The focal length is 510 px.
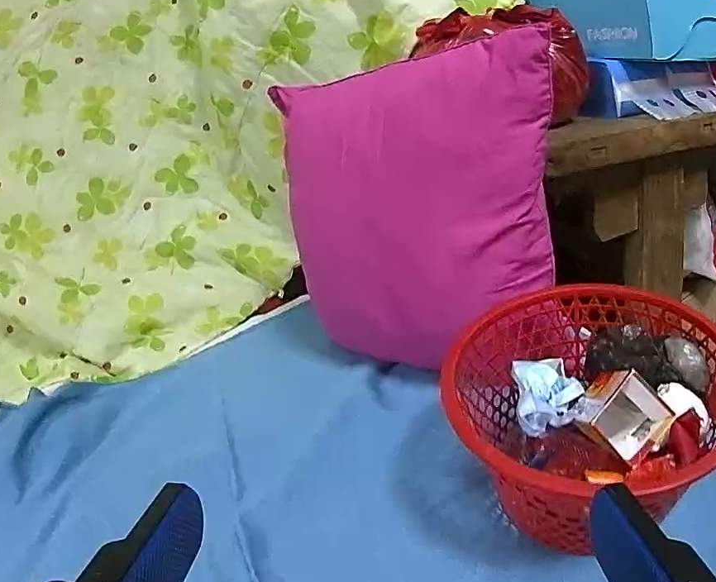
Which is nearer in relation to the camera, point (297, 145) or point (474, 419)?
point (474, 419)

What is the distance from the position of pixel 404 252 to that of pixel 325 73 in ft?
1.361

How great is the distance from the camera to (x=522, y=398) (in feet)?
1.146

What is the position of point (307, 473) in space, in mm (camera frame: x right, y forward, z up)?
(-55, 507, -190)

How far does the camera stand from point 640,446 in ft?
0.949

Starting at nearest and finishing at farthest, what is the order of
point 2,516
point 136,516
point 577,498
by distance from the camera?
point 577,498, point 136,516, point 2,516

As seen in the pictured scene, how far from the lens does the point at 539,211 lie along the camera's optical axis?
456 mm

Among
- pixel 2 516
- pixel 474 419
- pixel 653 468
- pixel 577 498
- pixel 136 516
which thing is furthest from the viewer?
pixel 2 516

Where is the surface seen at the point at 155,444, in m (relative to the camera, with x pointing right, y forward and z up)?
(-0.289, 0.656, -0.209)

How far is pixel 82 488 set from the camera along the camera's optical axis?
1.992ft

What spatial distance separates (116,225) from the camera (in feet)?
3.427

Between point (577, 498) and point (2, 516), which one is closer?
point (577, 498)

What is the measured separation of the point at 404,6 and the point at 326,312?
446 millimetres

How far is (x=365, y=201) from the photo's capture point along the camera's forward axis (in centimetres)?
53.6

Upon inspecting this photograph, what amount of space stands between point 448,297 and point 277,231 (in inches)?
25.45

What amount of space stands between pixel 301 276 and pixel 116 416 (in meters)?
0.475

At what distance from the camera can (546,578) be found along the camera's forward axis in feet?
1.071

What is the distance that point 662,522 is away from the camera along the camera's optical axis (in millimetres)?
336

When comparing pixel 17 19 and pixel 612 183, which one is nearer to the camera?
pixel 612 183

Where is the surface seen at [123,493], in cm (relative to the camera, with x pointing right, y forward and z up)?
(-30.9, 57.1, -25.3)

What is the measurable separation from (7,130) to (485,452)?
3.927 feet

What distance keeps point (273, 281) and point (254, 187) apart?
201 millimetres

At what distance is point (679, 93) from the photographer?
1.919ft
